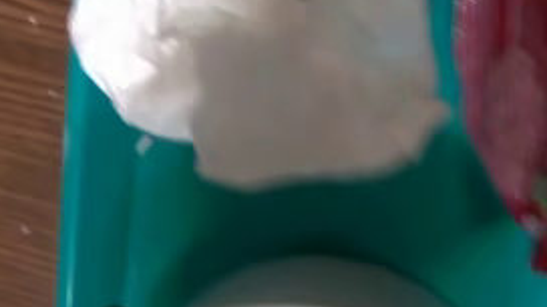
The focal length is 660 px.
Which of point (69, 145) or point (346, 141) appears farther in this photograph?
point (69, 145)

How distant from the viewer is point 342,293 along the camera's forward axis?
155 millimetres

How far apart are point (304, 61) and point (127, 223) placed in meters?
0.085

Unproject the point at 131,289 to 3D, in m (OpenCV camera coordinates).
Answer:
(-0.044, 0.042, 0.204)

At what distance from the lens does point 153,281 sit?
7.93 inches

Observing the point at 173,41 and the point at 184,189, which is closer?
the point at 173,41

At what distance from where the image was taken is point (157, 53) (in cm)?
14.2

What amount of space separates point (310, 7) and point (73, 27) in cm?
5.3

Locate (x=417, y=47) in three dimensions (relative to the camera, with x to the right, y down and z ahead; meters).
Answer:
(0.031, -0.023, 0.140)

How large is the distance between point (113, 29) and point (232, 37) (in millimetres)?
26

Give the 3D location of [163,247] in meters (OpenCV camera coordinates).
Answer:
(-0.033, 0.028, 0.196)

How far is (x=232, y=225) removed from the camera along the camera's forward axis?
18.9cm

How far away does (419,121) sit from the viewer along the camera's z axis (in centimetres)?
14.4

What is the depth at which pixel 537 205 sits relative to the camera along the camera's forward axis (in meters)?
0.140

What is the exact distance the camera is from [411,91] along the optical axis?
5.59 inches

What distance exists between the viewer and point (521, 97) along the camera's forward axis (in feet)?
0.476

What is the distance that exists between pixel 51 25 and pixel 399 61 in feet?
0.330

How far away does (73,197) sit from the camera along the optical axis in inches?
7.06

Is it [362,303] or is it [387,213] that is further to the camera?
[387,213]

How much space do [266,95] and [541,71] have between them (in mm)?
59

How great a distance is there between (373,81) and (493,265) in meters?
0.071
